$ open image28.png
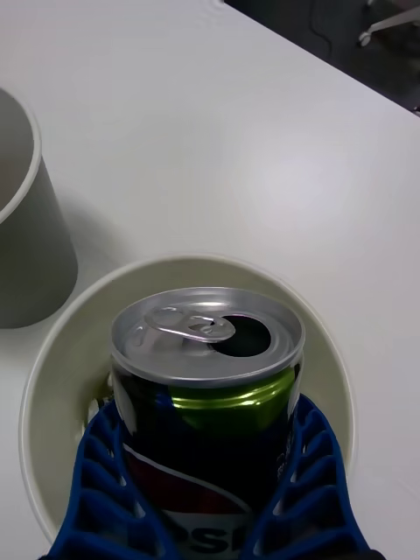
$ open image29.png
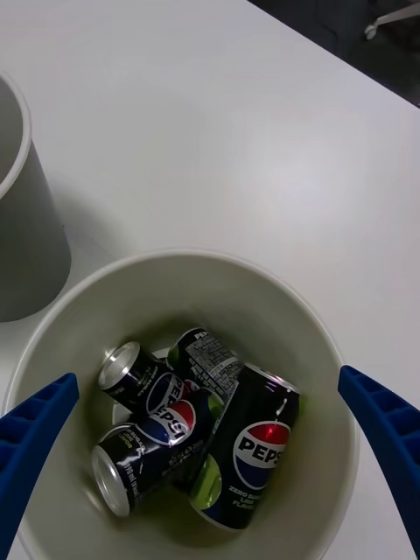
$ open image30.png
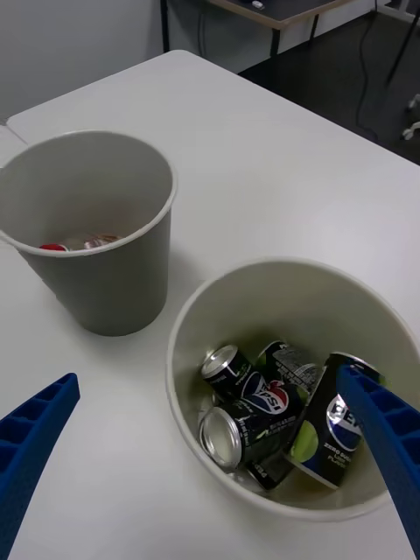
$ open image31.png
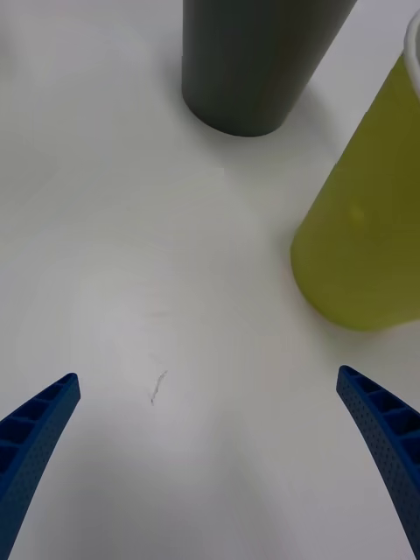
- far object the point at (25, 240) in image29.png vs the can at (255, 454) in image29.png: The point at (25, 240) in image29.png.
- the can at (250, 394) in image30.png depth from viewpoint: 33.8 cm.
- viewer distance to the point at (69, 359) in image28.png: 25.3 cm.
